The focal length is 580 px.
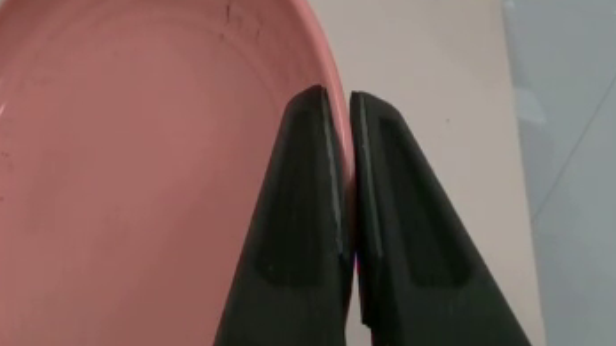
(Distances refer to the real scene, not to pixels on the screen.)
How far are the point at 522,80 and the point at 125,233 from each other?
632 millimetres

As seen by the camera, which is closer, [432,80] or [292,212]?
[292,212]

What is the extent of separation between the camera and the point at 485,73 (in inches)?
22.59

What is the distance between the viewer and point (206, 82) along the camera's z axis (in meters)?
0.167

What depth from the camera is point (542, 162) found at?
0.813 metres

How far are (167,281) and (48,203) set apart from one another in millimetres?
63

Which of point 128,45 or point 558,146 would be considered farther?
point 558,146

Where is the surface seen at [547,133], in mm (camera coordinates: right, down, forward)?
(317, -52, 773)

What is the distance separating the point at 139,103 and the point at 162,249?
4.7cm

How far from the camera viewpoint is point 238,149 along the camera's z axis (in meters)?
0.157

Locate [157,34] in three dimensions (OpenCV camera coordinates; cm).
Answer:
(-4.8, -4.4, 17.9)

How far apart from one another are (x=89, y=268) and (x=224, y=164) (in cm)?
6.2

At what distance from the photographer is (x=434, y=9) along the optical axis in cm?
61.9

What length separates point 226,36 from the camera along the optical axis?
162 millimetres

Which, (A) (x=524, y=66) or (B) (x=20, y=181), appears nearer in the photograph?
(B) (x=20, y=181)

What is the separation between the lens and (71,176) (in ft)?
0.643

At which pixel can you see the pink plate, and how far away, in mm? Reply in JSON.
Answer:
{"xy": [105, 197], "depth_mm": 187}

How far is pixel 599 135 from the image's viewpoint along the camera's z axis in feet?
2.506
